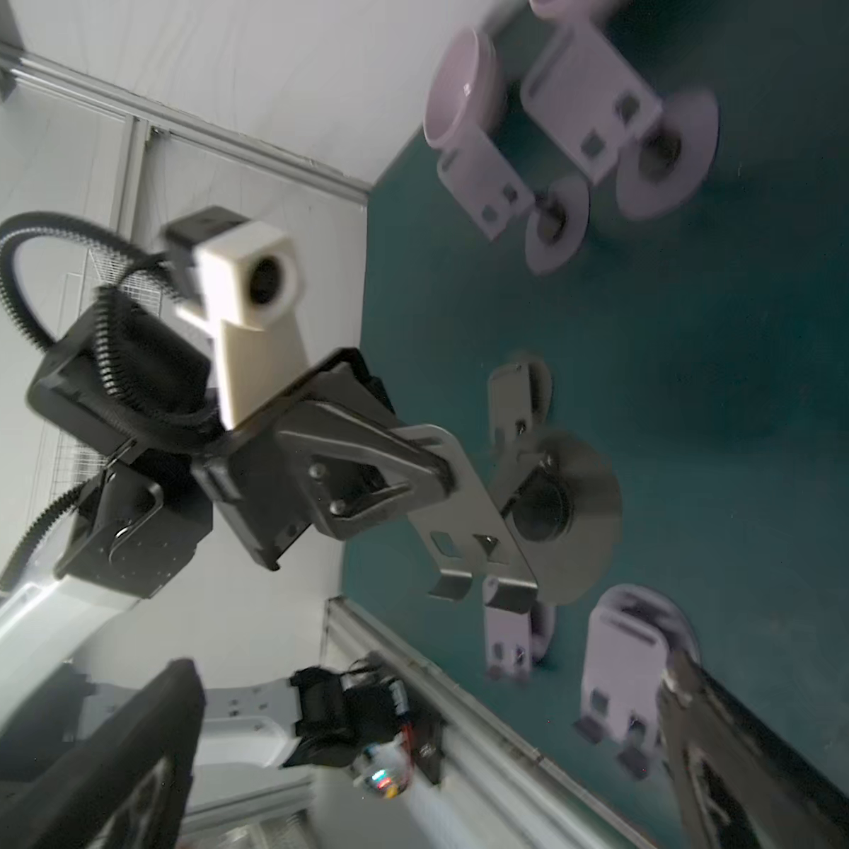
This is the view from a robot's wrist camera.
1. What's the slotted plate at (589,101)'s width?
0.080 m.
